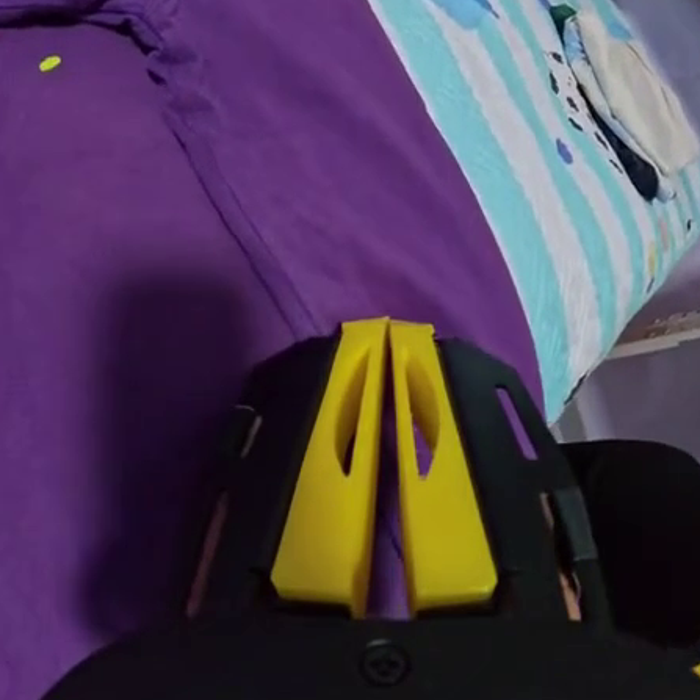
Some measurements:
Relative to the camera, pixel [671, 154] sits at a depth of 65cm.
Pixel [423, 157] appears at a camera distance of 22cm.
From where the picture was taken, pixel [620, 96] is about 55cm away.
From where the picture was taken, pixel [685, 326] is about 78cm away.
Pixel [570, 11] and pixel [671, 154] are 34cm apart.
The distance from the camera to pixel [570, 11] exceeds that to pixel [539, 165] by 18cm.
